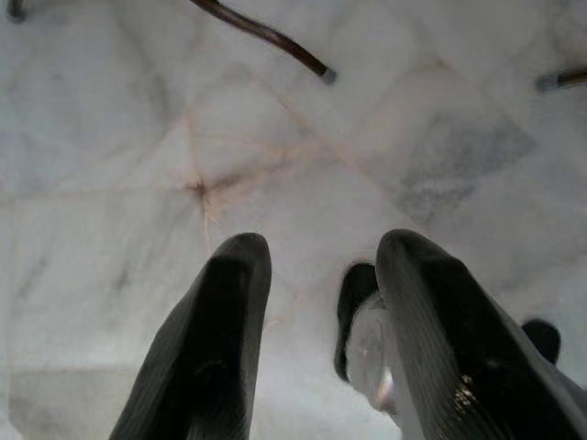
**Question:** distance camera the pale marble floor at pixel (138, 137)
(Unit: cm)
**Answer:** About 74.6 cm

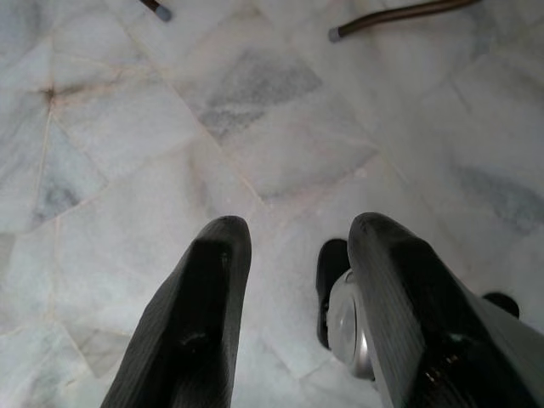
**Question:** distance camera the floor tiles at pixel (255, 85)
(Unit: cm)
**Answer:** About 74.2 cm

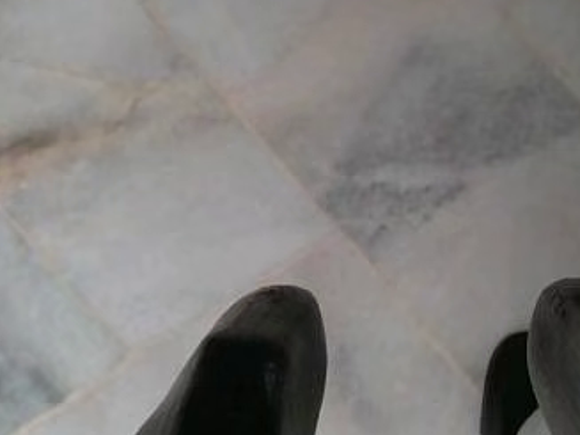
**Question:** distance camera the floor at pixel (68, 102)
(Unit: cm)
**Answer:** About 78.8 cm

